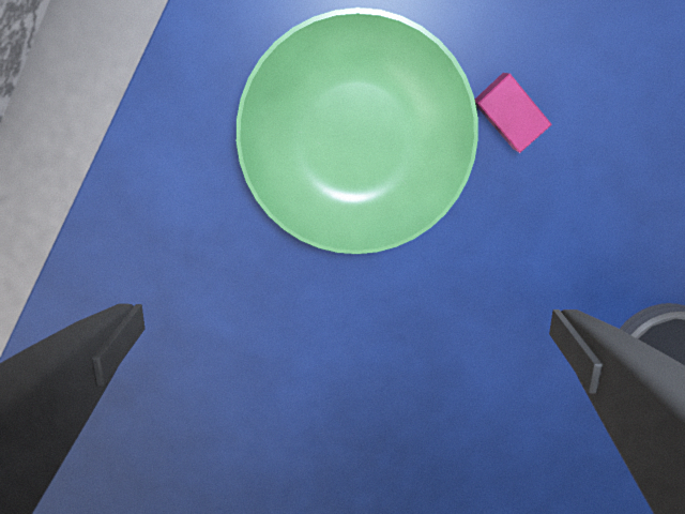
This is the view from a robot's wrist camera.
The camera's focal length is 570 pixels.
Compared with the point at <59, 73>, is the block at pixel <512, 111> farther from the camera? no
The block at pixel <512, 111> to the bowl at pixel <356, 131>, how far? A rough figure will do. My estimate is 12 centimetres.
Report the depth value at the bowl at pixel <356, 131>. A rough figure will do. Maybe 44 centimetres.
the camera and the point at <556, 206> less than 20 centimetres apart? no
